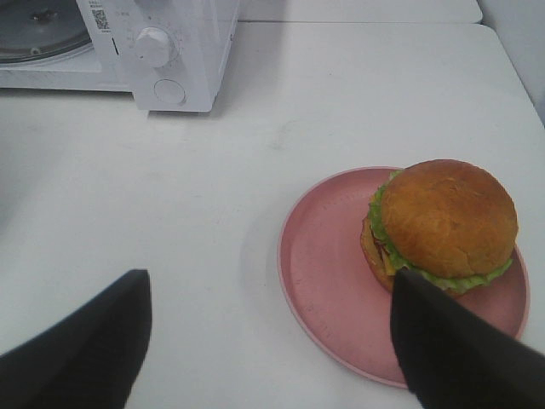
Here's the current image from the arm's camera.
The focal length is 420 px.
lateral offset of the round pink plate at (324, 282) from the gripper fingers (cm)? Around 5.1 centimetres right.
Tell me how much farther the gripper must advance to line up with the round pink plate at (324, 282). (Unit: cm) Something like 22.6 centimetres.
